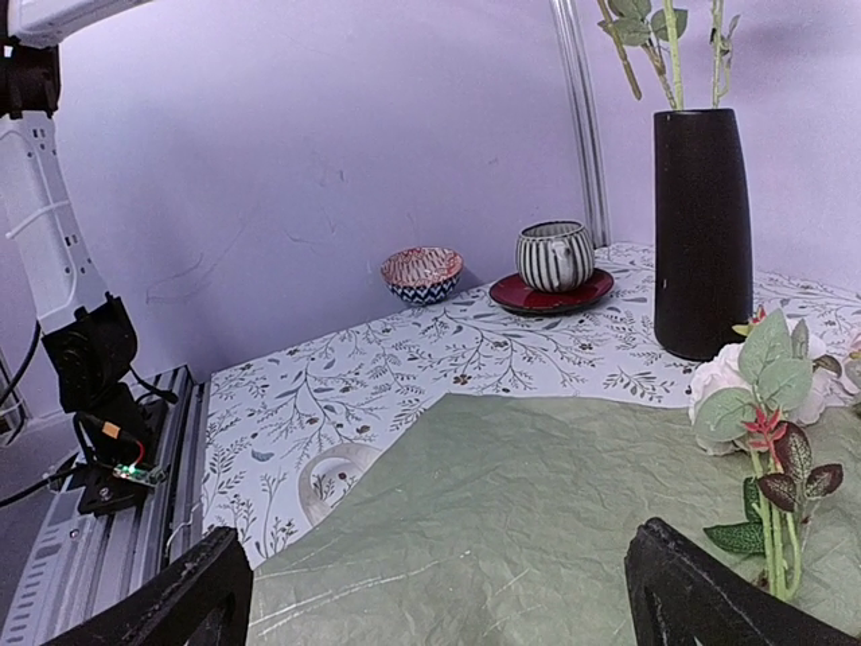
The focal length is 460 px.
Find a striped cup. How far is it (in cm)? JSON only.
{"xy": [554, 249], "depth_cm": 51.4}
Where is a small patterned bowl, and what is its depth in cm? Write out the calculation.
Location: (423, 275)
Opposite edges: (384, 276), (459, 276)
Span in pixels = 459 - 384 = 75 px
Physical span ≈ 10.8 cm
Depth = focal length · physical span / span in pixels = 460 · 10.8 / 75 = 66.2 cm
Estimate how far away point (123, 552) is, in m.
0.251
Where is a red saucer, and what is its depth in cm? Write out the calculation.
Location: (509, 292)
Opposite edges: (491, 296), (609, 290)
Span in pixels = √((609 - 491)² + (296 - 290)²) = 118 px
Physical span ≈ 14.7 cm
Depth = focal length · physical span / span in pixels = 460 · 14.7 / 118 = 57.3 cm
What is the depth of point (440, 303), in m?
0.632
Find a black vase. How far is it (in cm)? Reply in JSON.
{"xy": [704, 263], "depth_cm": 32.2}
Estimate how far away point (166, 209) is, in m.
0.530
